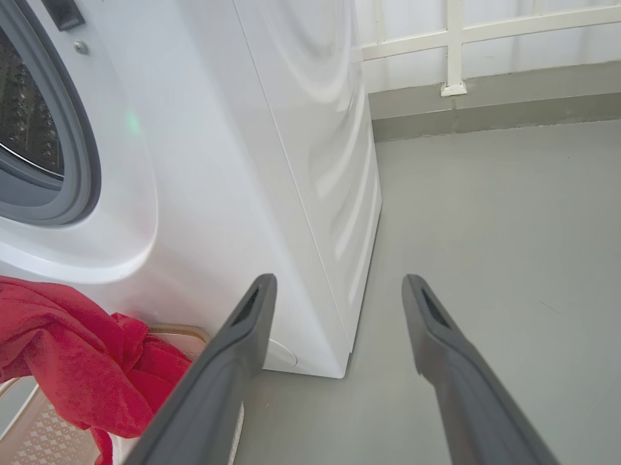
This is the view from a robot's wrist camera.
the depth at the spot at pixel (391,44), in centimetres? 84.0
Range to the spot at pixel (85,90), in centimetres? 23.0
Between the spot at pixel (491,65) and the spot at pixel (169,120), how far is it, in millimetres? 1030
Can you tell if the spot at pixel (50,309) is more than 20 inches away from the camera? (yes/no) No
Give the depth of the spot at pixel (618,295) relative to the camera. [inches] 16.3
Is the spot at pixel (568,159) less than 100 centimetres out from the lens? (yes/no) Yes
